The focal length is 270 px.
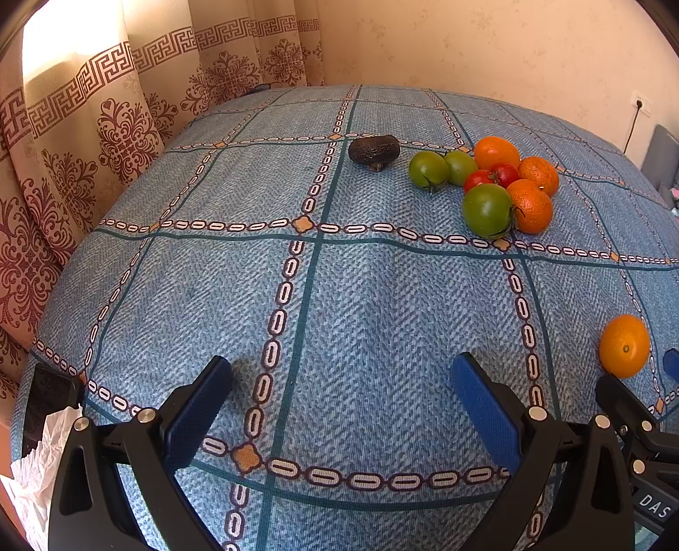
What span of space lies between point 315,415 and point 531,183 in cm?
18.7

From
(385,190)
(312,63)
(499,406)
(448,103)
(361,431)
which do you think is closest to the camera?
(499,406)

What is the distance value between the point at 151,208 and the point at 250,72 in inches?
17.73

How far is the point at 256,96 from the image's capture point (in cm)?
38.4

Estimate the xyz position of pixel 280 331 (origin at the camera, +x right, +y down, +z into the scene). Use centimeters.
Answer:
(-2.7, 2.6, 12.1)

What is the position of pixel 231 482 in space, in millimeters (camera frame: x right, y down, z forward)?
(-43, 82, 78)

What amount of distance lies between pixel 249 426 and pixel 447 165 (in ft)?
0.650

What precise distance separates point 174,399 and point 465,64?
1.197m

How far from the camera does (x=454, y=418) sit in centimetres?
9.4

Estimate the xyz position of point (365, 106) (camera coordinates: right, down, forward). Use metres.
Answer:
(0.032, -0.213, 0.291)

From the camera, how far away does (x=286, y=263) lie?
0.145 meters

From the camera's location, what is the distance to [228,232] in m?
0.167

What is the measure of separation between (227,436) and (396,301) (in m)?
0.100

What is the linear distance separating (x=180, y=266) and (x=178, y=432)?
0.383 feet

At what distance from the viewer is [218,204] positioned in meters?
0.182

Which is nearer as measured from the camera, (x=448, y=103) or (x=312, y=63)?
(x=448, y=103)

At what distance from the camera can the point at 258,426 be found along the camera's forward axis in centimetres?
9.4

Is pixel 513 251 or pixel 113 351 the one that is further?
pixel 513 251

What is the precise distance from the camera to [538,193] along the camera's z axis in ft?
0.446

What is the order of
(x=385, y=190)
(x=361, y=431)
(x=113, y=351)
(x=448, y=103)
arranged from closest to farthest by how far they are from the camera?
1. (x=361, y=431)
2. (x=113, y=351)
3. (x=385, y=190)
4. (x=448, y=103)

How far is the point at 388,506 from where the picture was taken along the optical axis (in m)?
0.073

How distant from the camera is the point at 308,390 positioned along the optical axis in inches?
4.11
